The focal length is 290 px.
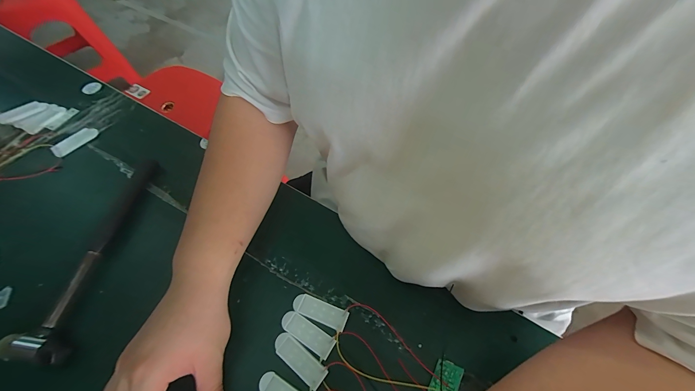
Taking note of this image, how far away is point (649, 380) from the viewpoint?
0.178 meters

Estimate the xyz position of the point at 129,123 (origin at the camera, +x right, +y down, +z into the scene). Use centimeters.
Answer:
(-32.6, -10.7, 44.1)

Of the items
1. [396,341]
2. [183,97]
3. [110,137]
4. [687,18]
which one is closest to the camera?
[687,18]

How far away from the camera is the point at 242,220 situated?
301mm

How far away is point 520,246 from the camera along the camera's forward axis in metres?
0.155

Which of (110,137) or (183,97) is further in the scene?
(183,97)

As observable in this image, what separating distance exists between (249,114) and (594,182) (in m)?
0.308

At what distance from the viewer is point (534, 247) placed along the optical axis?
0.491ft

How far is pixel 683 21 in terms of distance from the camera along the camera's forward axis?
0.092 metres

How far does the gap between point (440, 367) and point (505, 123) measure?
0.239m

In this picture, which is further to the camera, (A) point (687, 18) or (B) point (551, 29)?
(B) point (551, 29)

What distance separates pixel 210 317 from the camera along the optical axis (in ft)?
0.853

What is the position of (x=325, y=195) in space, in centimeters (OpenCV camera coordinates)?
(-3.2, 0.0, 41.6)

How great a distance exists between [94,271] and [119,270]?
2.1cm

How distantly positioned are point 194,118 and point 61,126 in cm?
47.9

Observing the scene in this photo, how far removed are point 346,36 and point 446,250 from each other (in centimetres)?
15.8

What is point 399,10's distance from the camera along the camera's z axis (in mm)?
153

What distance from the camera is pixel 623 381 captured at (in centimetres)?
18.2

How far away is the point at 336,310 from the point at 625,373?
0.220 metres

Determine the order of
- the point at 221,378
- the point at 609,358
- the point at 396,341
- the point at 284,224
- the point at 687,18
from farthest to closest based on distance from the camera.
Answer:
the point at 284,224 → the point at 396,341 → the point at 221,378 → the point at 609,358 → the point at 687,18

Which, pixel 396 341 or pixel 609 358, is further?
pixel 396 341

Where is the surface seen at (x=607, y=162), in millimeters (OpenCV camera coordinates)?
(102, -13, 115)

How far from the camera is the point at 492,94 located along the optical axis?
0.138 metres
